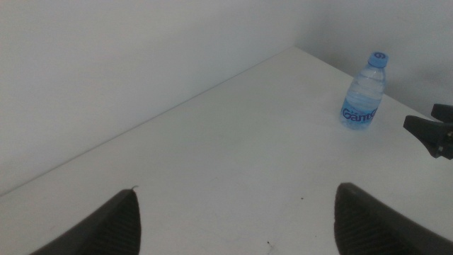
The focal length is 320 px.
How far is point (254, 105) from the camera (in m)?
0.75
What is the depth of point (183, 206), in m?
0.56
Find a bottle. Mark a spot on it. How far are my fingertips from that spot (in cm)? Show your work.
Where the fingertips would meet: pixel (237, 211), depth ≈ 11.9 cm
Bottle: pixel (365, 91), depth ≈ 59.5 cm
Forward = object depth − fingertip depth = 59.5 − 11.9 = 47.6 cm
Right of the fingertips ≈ 25.3 cm
Down from the fingertips ≈ -9.8 cm
Total distance = √(forward² + right² + down²) = √(47.6² + 25.3² + (-9.8)²) = 54.8 cm
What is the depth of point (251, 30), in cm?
77.2
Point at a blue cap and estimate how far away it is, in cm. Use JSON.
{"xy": [378, 59], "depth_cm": 55.4}
